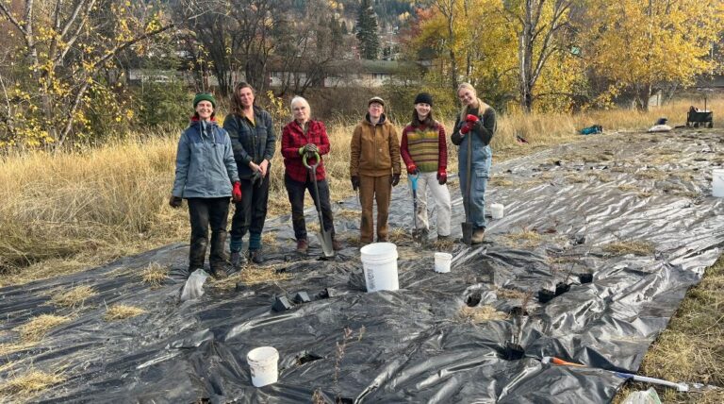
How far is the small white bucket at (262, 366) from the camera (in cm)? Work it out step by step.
Opposite edges: (262, 346), (262, 387)
Actual size ~ 18.8 cm
Size in the image = 387 - 346 = 41 px
Focal length ~ 460 px
Distance = focal length * actual size / size in the image = 460 * 18.8 / 41 = 210.9 cm
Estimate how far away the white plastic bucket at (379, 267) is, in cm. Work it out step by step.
Opposite edges: (379, 242), (379, 291)
Actual size ~ 32.5 cm
Size in the image = 291 - 242 = 49 px
Distance = focal length * actual size / size in the image = 460 * 32.5 / 49 = 305.1 cm
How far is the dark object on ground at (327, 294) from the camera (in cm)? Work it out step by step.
Opposite edges: (316, 295), (338, 292)
Actual size ~ 14.5 cm
Size in the image = sqrt((338 - 316)**2 + (295 - 292)**2) = 22 px
Distance = focal length * actual size / size in the image = 460 * 14.5 / 22 = 303.2 cm
